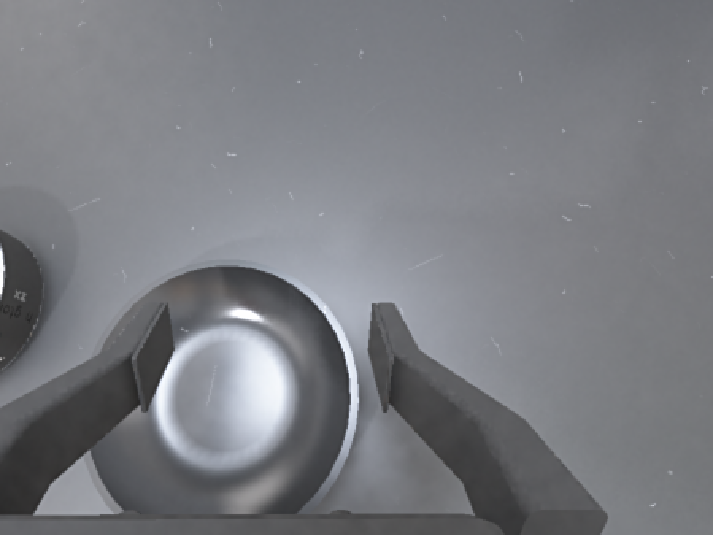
Relative to the camera, the point at (100,113) is deeper than the point at (27,386) by 5.1 cm.
Relative to the camera, the point at (65,229) is deeper than the point at (291,423) by 2.9 cm.
From the viewpoint of this photo, the point at (664,402) is 19.7 cm away.
Relative to the camera, the bowl near (234,399) sits at a depth of 18.3 cm.
